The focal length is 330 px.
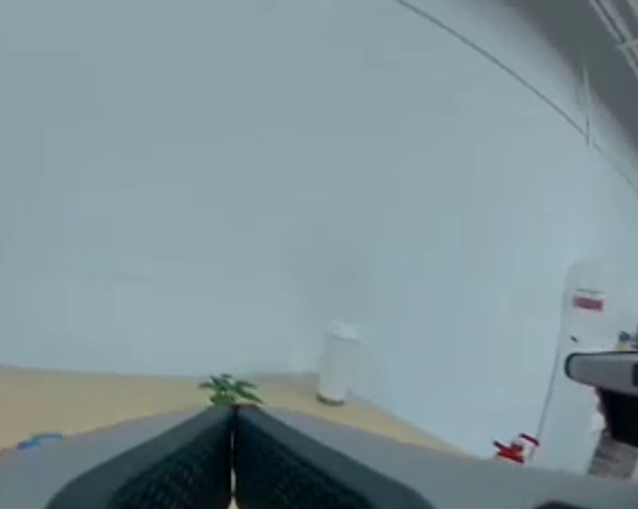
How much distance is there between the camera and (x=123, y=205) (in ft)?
2.382

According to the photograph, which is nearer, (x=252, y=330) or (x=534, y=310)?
(x=252, y=330)

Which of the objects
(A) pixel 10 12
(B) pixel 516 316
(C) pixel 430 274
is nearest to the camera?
(A) pixel 10 12

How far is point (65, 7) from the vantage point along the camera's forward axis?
602 millimetres

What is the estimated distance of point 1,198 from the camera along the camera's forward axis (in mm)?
569

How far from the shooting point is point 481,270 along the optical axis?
1.390 meters

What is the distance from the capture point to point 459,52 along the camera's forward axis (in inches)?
52.58

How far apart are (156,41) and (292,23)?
17.15 inches

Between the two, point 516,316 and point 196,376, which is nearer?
point 196,376

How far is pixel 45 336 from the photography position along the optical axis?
2.089ft

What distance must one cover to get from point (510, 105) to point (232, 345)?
1.641 meters

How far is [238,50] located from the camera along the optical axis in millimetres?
858

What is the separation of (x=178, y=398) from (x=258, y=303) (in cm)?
35.8

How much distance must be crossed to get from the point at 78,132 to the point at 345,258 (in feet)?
2.740

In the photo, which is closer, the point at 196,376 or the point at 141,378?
the point at 141,378

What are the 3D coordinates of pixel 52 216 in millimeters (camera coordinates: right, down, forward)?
(-634, -91, 638)

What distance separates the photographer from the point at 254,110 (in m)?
0.889

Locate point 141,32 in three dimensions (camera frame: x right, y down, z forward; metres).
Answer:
(-0.450, -0.614, 0.716)

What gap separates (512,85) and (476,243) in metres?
0.867

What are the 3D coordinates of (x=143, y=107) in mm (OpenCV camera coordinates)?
(-436, -386, 736)

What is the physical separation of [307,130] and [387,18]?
0.619 meters

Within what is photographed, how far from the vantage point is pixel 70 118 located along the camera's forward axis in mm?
643

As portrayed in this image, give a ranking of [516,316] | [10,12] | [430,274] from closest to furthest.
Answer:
1. [10,12]
2. [430,274]
3. [516,316]
